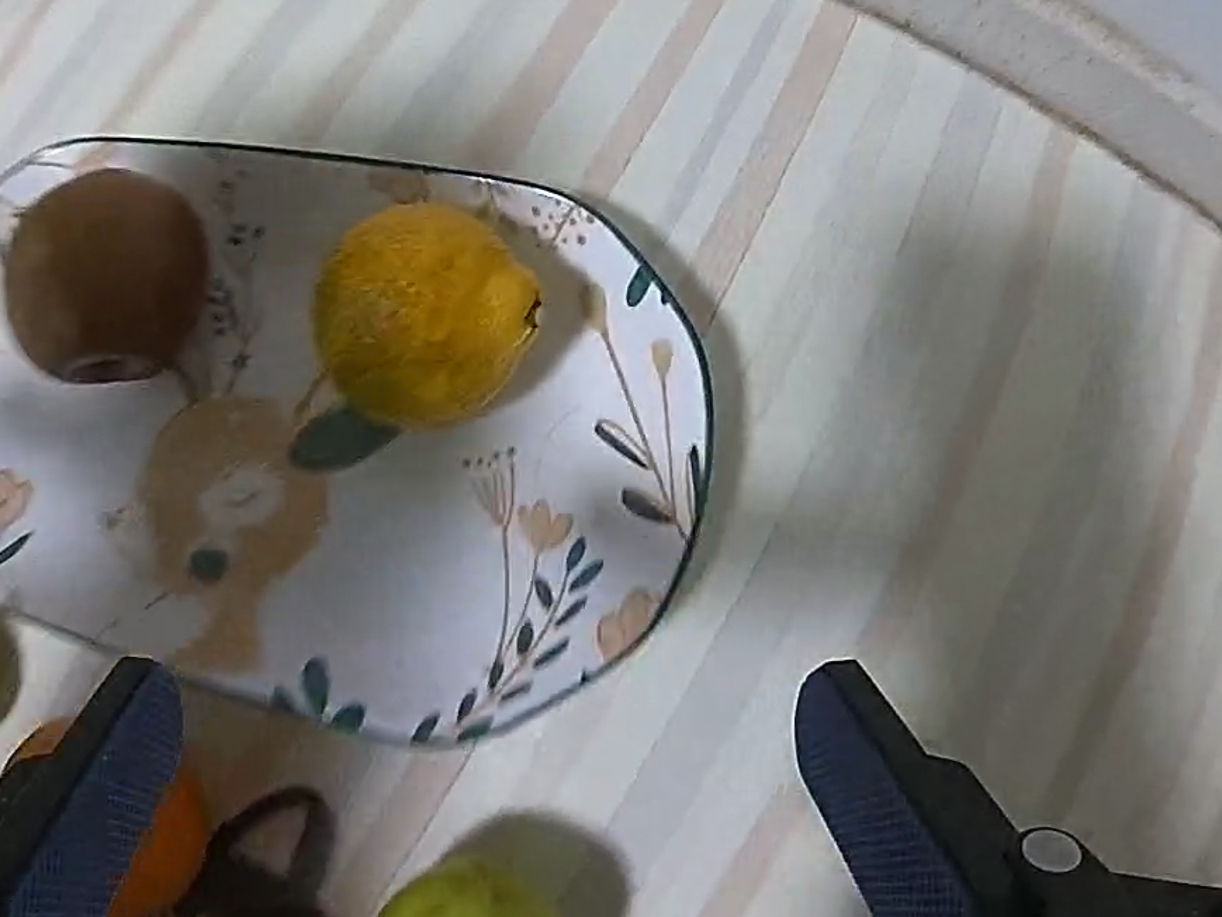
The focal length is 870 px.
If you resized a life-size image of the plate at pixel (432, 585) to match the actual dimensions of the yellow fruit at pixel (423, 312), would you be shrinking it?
Yes
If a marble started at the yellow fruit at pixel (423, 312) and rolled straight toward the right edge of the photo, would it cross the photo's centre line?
Yes
